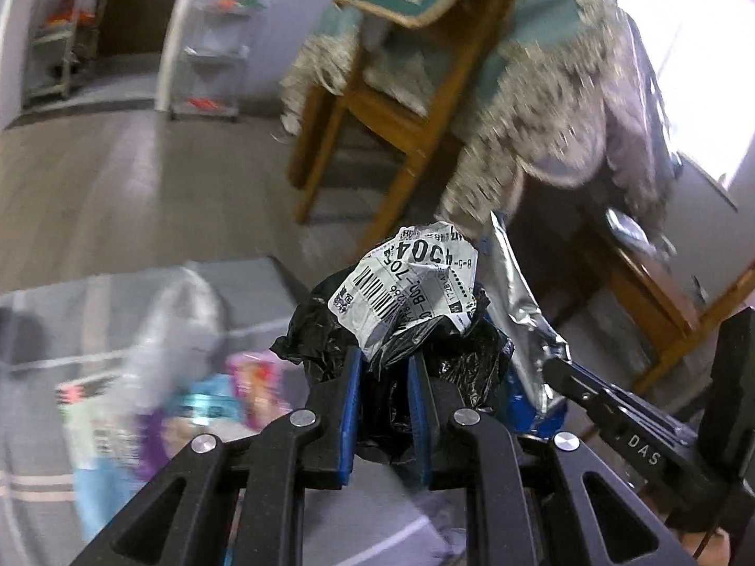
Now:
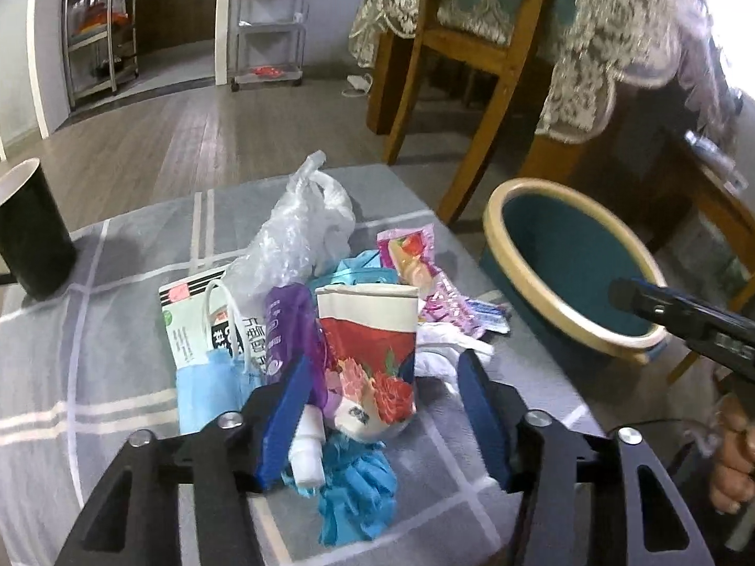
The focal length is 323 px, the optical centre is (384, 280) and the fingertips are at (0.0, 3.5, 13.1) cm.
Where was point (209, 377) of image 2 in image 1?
[97, 479]
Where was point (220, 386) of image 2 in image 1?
[107, 486]
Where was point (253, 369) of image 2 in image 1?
[129, 475]
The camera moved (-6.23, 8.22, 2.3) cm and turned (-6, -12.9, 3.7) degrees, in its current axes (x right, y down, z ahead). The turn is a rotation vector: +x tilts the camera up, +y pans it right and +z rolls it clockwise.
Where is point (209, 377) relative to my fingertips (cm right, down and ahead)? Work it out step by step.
In image 1: (97, 479)
Lens distortion: too large to triangulate
Depth ~ 15.6 cm
Right of the camera ~ -9.9 cm
Down from the camera ~ 5.4 cm
Offset = (right, down, depth) - fingertips = (-9.9, 5.4, 15.6) - (0.0, 3.5, 13.1) = (-9.9, 1.9, 2.5) cm
Between the fingers? no
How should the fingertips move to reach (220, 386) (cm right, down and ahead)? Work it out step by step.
In image 1: (107, 486)
Lens distortion: too large to triangulate
Depth ~ 15.4 cm
Right of the camera ~ -9.1 cm
Down from the camera ~ 5.8 cm
Offset = (right, down, depth) - fingertips = (-9.1, 5.8, 15.4) - (0.0, 3.5, 13.1) = (-9.1, 2.3, 2.3) cm
Between the fingers? no
